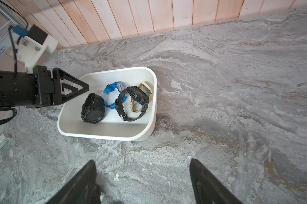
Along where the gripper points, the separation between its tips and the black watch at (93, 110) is 7.3 in.
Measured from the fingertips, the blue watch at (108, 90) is 11.2 in away.
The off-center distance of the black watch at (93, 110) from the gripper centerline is 5.0 in to the left.
